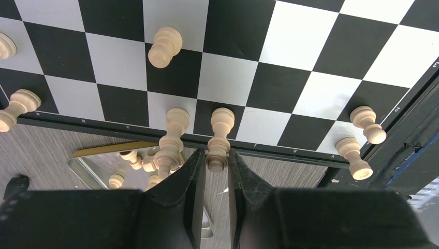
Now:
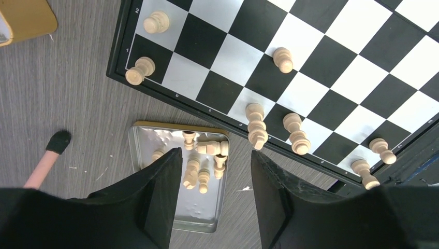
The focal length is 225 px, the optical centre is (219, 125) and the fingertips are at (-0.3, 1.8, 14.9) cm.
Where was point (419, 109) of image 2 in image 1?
[409, 51]
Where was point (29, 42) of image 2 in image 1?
out of view
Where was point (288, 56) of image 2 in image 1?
[165, 39]
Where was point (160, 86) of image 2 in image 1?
[60, 116]
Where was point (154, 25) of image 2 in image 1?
out of view
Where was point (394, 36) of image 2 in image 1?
out of view
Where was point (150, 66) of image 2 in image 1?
[27, 99]
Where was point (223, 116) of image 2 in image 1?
[147, 130]
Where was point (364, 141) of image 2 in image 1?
[341, 115]
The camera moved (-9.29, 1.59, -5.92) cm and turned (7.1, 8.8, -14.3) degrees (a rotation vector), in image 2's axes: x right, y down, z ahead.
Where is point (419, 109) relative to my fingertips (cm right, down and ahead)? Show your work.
Match in image 1: (409, 51)
Lens distortion: small
Without the rotation = (409, 51) rotated by (-7.1, -8.8, 14.3) degrees = (361, 125)
Shift in x = 361 - 419 = -58 px
Pixels from centre = 361 - 219 = 142 px
Depth = (focal length * move right - pixels from centre * move ahead) / shift = (225 * (-9.29) - 142 * (-5.92)) / (-58) = (-2090.25 - (-840.64)) / (-58) = -1249.61 / (-58) = 21.5 cm
Right of the camera: about 19.4 cm
Down from the camera: about -1.5 cm
Offset = (right, down, depth) - fingertips = (19.4, -1.5, 21.5) - (-0.3, 1.8, 14.9) = (19.7, -3.3, 6.6) cm
Would the fingertips close on that exact spot? no
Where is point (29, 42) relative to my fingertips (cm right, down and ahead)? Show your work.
Match in image 1: out of view, so can't triangulate
Depth: about 22.2 cm
Right of the camera: about -19.0 cm
Down from the camera: about -8.3 cm
Offset = (right, down, depth) - fingertips = (-19.0, -8.3, 22.2) - (-0.3, 1.8, 14.9) = (-18.7, -10.1, 7.3) cm
Would the fingertips close on that exact spot? no
